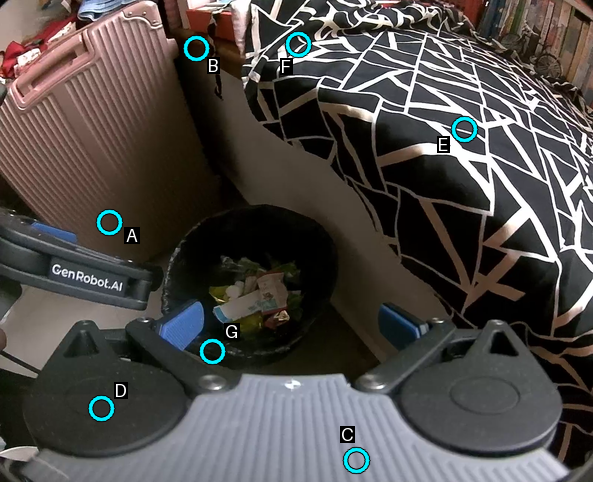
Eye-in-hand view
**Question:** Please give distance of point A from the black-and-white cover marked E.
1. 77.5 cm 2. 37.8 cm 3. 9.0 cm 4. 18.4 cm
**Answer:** 1

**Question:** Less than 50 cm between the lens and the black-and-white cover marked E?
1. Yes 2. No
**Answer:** 1

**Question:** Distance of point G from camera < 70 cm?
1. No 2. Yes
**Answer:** 2

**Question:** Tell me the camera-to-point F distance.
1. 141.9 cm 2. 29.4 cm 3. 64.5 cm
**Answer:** 2

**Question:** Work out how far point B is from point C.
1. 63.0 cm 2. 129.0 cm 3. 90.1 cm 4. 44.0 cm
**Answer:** 1

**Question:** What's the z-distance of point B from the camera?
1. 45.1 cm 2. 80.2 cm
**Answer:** 1

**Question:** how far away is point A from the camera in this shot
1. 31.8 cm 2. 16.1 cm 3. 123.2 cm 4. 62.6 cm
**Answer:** 4

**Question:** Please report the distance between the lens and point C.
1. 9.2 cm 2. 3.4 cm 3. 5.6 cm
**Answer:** 2

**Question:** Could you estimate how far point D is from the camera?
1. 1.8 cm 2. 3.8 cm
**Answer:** 2

